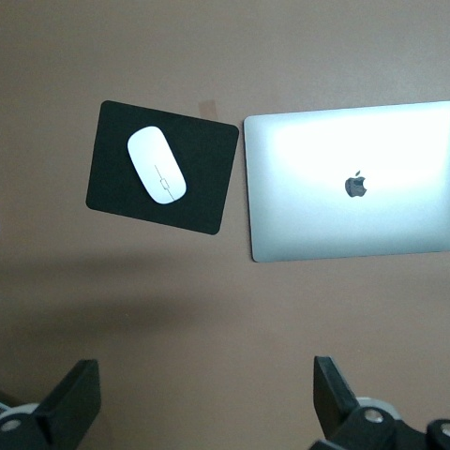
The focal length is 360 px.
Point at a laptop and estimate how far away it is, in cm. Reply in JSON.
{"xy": [356, 182], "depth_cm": 51.7}
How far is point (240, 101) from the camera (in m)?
0.517
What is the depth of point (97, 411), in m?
0.145
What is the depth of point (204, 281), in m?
0.553
